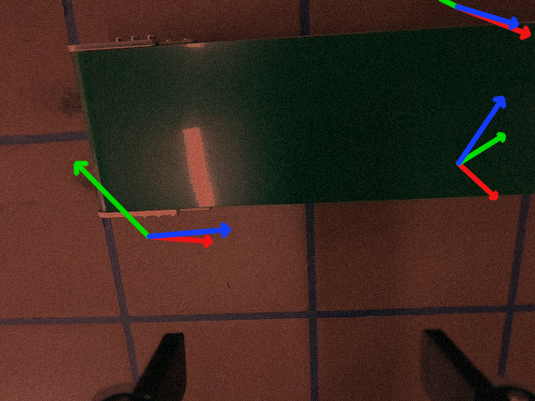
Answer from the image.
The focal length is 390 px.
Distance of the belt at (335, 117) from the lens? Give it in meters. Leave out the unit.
0.353
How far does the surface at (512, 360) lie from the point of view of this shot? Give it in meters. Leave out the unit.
0.491
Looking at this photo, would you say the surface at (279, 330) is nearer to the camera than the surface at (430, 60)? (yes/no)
No
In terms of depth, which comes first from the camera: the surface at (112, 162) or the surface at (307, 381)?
surface at (112, 162)
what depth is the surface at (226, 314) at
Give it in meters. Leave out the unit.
0.490
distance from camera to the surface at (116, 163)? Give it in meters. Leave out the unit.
0.370
